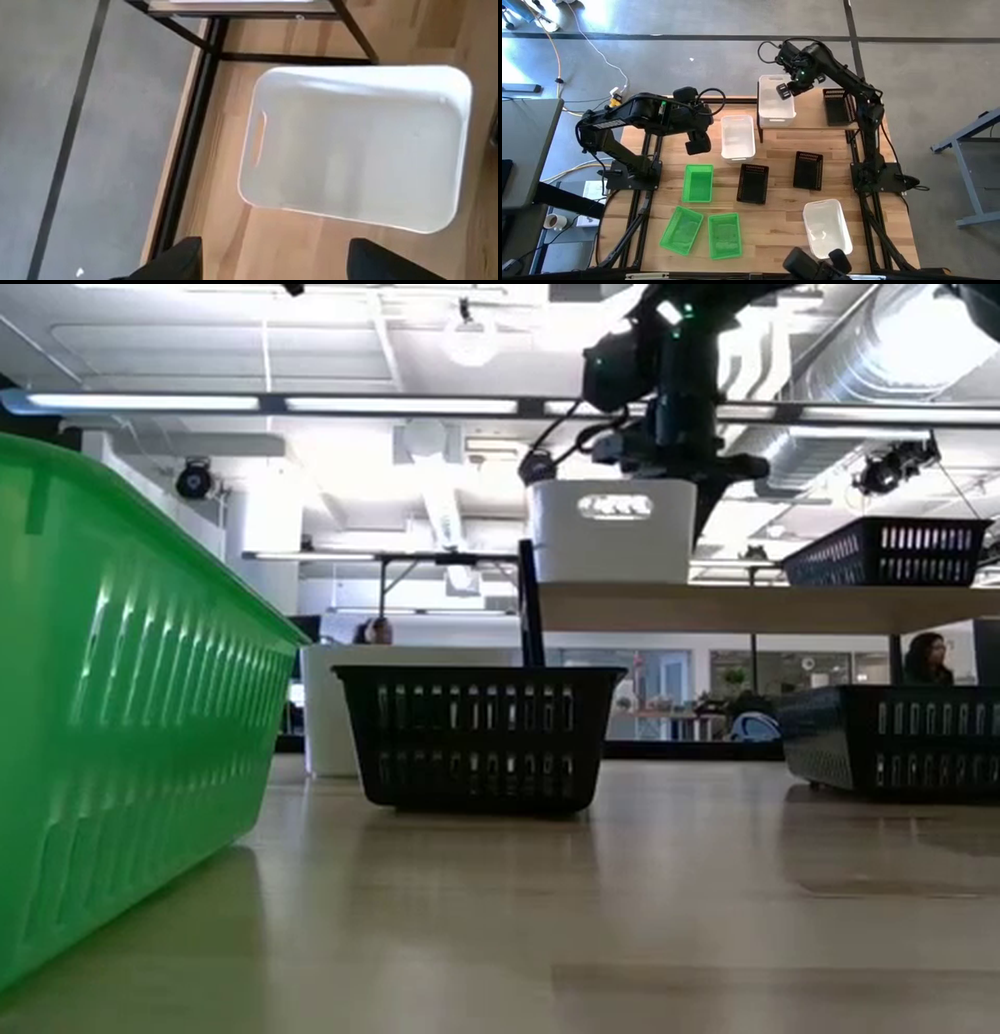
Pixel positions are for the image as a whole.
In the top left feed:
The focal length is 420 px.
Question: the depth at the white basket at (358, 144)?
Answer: The depth is 443 mm.

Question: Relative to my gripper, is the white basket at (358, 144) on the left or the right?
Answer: Right, that's it.

